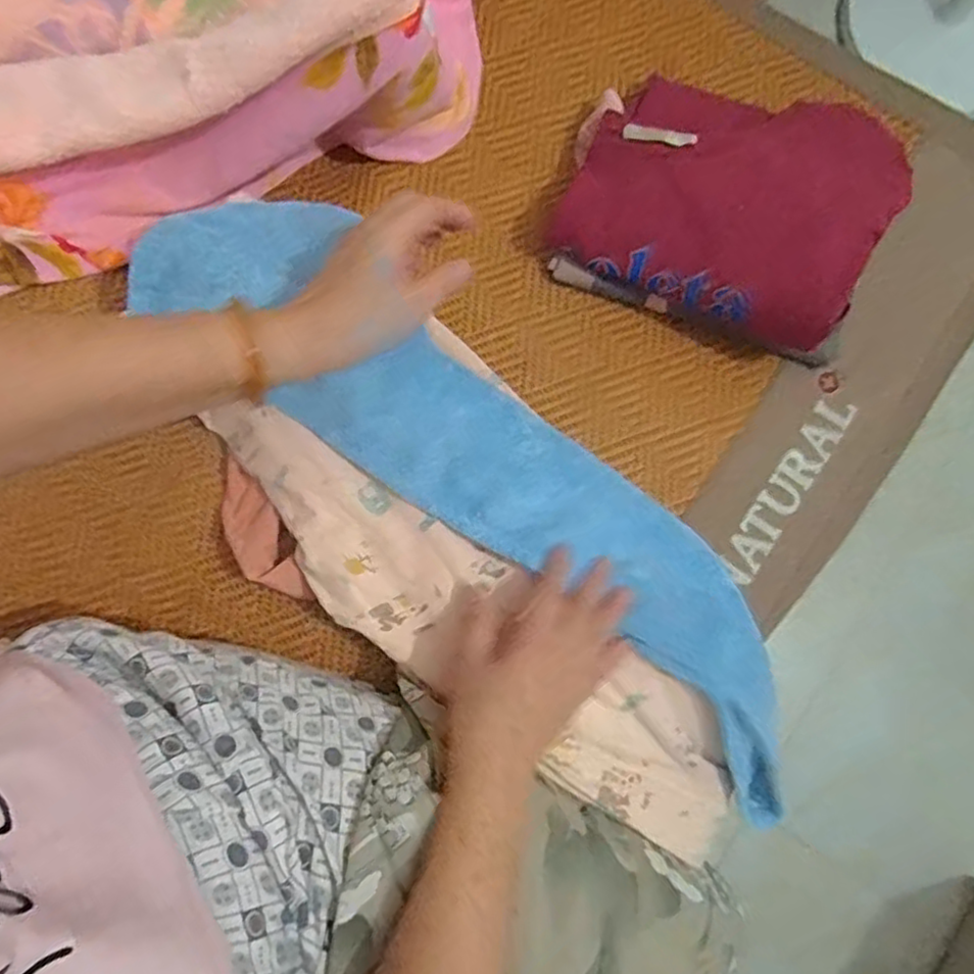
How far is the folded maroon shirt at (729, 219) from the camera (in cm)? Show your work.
Opposite edges: (575, 139), (875, 247)
Real size ≈ 24.3 cm
Apparent size = √((875 − 575)² + (247 − 139)²) = 319 px
Focal length ≈ 690 px
Depth = focal length × real size ÷ apparent size = 690 × 24.3 ÷ 319 = 52.6 cm
